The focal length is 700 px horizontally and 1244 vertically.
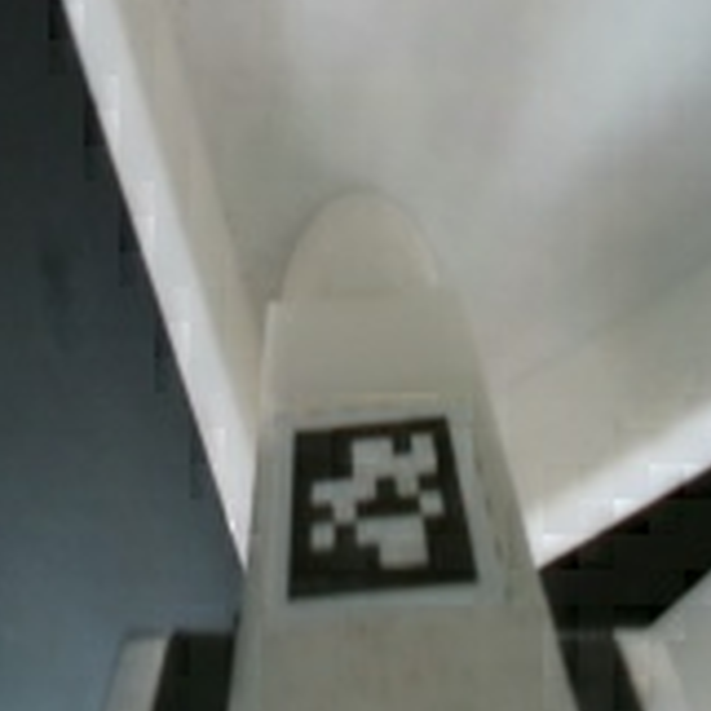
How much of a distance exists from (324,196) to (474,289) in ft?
0.098

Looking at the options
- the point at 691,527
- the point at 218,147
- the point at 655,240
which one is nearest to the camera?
the point at 218,147

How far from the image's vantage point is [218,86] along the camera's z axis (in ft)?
0.387

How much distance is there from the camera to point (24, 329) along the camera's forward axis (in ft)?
0.469

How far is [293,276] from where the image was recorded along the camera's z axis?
0.125m

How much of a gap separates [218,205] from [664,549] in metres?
0.111

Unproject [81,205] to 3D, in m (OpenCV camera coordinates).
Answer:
(-0.054, -0.017, 0.137)

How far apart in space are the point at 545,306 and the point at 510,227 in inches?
0.47

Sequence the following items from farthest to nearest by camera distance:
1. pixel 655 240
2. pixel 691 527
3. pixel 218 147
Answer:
pixel 691 527 → pixel 655 240 → pixel 218 147

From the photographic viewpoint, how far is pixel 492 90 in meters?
0.136

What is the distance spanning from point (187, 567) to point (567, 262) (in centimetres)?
9.1

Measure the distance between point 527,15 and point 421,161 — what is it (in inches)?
1.11

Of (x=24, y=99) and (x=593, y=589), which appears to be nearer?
(x=24, y=99)

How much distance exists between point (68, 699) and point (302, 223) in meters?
0.093

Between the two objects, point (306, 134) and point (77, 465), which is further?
point (77, 465)

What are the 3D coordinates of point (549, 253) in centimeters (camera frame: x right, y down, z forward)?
(3.6, -1.1, 13.0)

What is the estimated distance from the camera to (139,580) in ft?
0.523

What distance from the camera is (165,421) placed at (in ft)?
0.490

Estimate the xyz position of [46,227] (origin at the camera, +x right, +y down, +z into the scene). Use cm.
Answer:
(-6.2, -1.4, 13.8)

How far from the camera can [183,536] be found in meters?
0.157

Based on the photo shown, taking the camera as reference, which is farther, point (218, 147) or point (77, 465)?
point (77, 465)

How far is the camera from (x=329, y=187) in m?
0.124

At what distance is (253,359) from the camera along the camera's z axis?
0.129m
